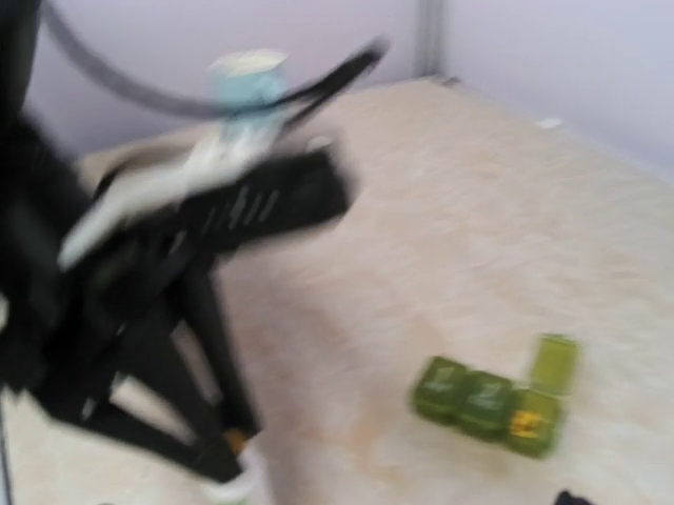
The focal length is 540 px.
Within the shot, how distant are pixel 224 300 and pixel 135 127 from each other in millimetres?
432

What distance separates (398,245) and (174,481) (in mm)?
281

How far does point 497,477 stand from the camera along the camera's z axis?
28.5 centimetres

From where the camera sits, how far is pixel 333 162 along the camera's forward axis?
17.0cm

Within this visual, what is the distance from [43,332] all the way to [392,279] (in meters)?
0.319

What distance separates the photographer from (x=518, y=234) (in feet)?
1.615

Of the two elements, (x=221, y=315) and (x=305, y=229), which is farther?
(x=221, y=315)

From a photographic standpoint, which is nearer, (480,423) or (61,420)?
(61,420)

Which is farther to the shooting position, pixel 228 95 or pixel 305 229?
pixel 228 95

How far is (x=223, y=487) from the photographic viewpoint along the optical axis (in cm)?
21.4

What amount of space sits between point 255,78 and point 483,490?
1.514ft

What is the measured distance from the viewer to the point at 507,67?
31.50 inches

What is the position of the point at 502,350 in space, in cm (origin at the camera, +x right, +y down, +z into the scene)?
(12.1, 7.0, 36.8)

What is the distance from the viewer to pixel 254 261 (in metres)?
0.467

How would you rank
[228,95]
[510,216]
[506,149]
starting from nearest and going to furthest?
[510,216] < [228,95] < [506,149]

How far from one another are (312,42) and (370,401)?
0.653 meters

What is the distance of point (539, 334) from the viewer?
1.248 feet

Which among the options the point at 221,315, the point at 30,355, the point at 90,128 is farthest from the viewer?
the point at 90,128

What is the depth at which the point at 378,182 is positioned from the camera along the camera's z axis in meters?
0.585

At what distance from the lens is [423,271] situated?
447 mm

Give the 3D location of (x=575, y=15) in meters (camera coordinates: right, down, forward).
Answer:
(0.333, -0.325, 0.660)

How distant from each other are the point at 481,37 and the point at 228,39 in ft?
1.332

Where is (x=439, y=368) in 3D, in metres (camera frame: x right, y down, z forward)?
(0.067, 0.072, 0.324)
